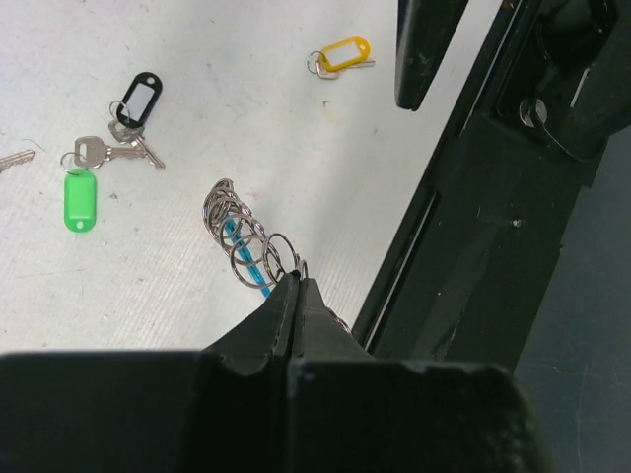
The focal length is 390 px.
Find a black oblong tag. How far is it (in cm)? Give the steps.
Position in the image: (143, 93)
Opposite edges: (126, 125), (153, 74)
Size in pixels = √((153 − 126)² + (125 − 74)²) = 58 px
Real size ≈ 4.8 cm
Distance = focal length × real size / size in pixels = 390 × 4.8 / 58 = 32.3 cm
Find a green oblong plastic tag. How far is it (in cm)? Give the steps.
Position in the image: (80, 184)
Opposite edges: (80, 168), (80, 232)
Size in pixels = 232 − 168 = 64 px
Real size ≈ 4.9 cm
Distance = focal length × real size / size in pixels = 390 × 4.9 / 64 = 29.9 cm
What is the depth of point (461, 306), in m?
0.351
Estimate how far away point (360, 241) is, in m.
0.337
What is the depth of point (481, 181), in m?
0.360
